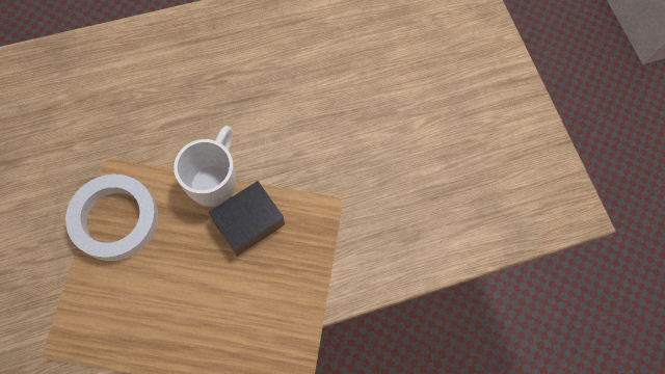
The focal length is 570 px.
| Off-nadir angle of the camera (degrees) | 20 |
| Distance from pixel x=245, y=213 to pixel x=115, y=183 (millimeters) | 182 |
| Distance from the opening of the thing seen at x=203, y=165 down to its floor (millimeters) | 72 |
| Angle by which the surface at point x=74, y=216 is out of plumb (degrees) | 90 |
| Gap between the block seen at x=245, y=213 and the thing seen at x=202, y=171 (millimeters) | 6 |
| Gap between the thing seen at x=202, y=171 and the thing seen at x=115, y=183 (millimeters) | 44 |
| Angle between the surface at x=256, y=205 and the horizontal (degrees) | 0 |
